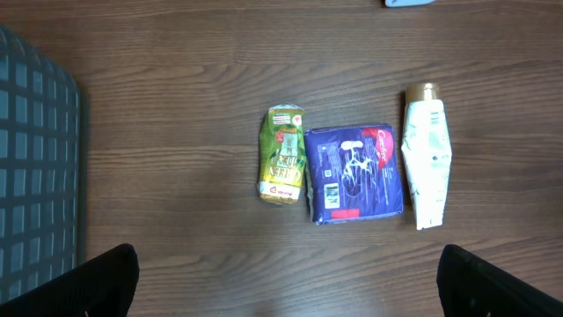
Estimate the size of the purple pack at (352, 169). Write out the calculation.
Real size ≈ 12.5 cm
Edge pixels: (349, 126), (357, 220)
Size in pixels = √((357 − 349)² + (220 − 126)²) = 94 px
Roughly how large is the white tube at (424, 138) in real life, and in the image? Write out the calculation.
Real size ≈ 20.7 cm
Edge pixels: (415, 84), (439, 224)
Size in pixels = √((439 − 415)² + (224 − 84)²) = 142 px
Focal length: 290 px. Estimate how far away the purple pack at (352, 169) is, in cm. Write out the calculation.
Distance from the camera = focal length × real size / size in pixels = 290 × 12.5 / 94 = 38.6 cm
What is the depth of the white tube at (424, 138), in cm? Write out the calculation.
Distance from the camera = focal length × real size / size in pixels = 290 × 20.7 / 142 = 42.3 cm
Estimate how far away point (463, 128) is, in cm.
45.1
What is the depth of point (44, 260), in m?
0.311
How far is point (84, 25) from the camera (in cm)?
42.9
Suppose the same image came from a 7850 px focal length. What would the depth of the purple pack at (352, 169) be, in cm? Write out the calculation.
Distance from the camera = focal length × real size / size in pixels = 7850 × 12.5 / 94 = 1043.9 cm
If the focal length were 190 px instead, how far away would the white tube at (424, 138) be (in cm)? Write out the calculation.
Distance from the camera = focal length × real size / size in pixels = 190 × 20.7 / 142 = 27.7 cm
